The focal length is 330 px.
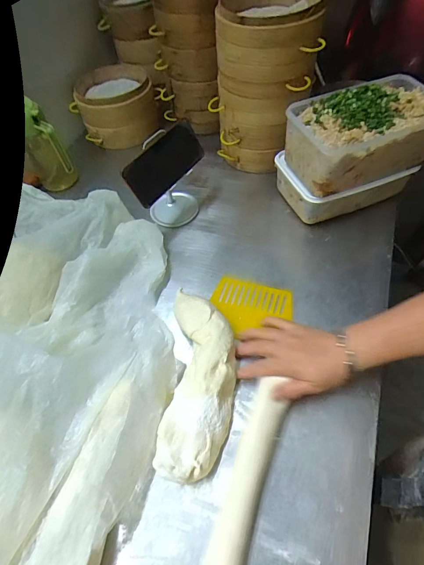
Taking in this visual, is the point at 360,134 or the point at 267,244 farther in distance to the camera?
the point at 267,244

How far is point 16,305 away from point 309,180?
1.609ft

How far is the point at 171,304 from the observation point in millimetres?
546

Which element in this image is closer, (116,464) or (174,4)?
(116,464)

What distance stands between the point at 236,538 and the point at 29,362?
0.300m

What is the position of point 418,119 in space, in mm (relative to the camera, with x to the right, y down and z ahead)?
(312, -247, 499)

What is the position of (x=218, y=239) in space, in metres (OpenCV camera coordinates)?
(0.013, -0.079, 0.609)

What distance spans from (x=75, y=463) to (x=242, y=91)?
615 mm

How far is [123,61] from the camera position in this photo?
816 mm

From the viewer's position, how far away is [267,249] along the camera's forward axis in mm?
594

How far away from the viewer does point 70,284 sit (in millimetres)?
494

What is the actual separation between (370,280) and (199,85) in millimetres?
535

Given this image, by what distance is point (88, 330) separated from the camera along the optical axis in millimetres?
489

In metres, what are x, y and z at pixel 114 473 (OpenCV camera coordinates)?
(-0.105, 0.206, 0.354)

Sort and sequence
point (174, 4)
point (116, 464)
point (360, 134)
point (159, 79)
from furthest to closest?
1. point (159, 79)
2. point (174, 4)
3. point (360, 134)
4. point (116, 464)

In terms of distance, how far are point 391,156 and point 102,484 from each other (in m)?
0.594

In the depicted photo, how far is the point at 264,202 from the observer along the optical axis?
66.5 cm

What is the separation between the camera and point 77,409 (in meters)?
0.400

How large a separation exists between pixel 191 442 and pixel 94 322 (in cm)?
23.1

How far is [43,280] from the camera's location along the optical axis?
1.738 ft

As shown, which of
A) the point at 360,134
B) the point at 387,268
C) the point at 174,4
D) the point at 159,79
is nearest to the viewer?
the point at 360,134

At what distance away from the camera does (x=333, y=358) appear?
0.405m

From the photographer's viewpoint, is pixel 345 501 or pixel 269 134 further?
pixel 269 134
